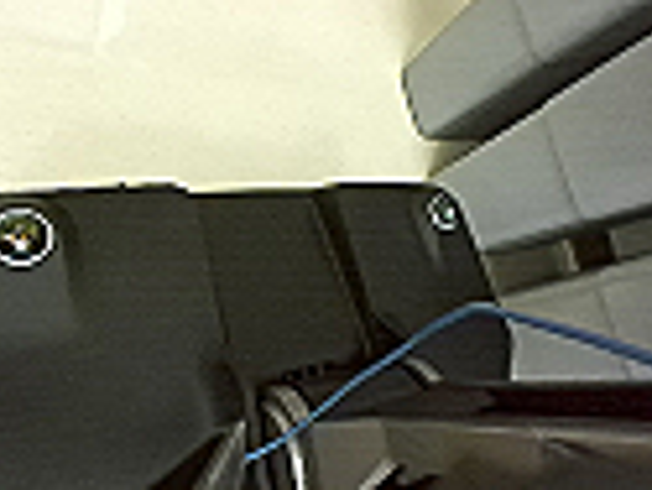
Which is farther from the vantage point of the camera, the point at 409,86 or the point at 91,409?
the point at 409,86

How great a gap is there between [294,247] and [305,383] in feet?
0.694

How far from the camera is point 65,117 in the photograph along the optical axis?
75.9 cm

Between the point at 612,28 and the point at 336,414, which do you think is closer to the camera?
the point at 336,414

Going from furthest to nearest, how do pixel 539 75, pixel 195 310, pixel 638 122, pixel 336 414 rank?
1. pixel 539 75
2. pixel 638 122
3. pixel 195 310
4. pixel 336 414

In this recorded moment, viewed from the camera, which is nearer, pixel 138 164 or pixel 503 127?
pixel 138 164

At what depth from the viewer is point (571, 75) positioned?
3.125 feet

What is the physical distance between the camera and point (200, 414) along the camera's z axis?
0.443m

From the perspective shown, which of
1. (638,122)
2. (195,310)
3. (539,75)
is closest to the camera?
(195,310)

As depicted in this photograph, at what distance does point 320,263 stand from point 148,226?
0.736 ft

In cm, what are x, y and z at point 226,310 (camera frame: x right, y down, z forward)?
(-11.1, 7.3, 52.4)

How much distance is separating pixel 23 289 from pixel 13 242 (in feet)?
0.142

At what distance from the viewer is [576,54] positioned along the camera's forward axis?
2.920 ft

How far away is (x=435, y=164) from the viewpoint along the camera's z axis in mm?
1167

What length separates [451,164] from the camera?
1.189 m

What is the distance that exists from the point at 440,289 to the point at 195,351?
1.142ft

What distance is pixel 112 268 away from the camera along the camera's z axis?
0.460 m

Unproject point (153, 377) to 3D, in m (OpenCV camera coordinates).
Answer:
(-0.162, 0.125, 0.441)

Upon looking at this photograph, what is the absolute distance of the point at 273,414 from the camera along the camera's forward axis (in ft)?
1.355

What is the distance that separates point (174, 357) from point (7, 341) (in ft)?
0.464

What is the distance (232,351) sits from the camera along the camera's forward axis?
506 millimetres

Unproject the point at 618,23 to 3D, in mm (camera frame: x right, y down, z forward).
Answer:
(494, -376, 816)

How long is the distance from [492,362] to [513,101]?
65.8cm
